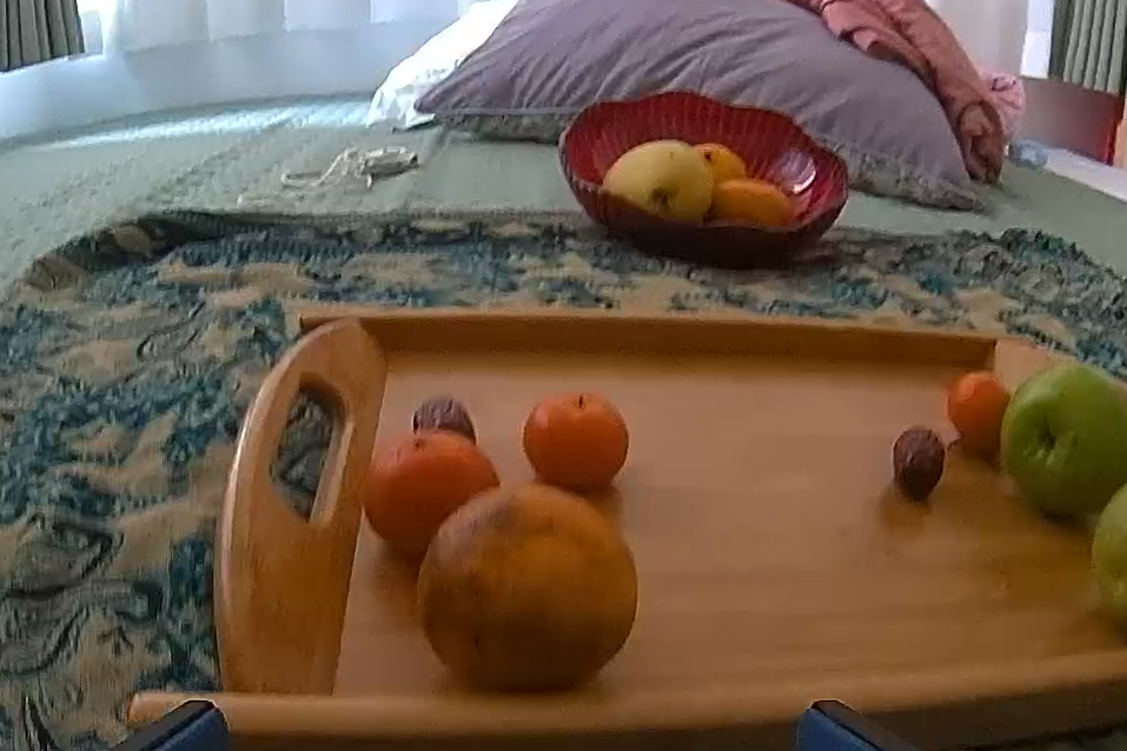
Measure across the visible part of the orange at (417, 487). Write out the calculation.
Actual size ≈ 3.8 cm
Edges: (373, 529), (468, 440)
Size in the image = sqrt((468 - 373)^2 + (529 - 440)^2) = 130 px
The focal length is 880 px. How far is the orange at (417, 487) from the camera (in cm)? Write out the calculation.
Distance = focal length * actual size / size in the image = 880 * 3.8 / 130 = 25.7 cm
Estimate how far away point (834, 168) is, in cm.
61.7
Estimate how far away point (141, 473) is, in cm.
31.5
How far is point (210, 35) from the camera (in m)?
1.513
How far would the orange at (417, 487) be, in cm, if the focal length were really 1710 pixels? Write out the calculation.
Distance = focal length * actual size / size in the image = 1710 * 3.8 / 130 = 50.0 cm
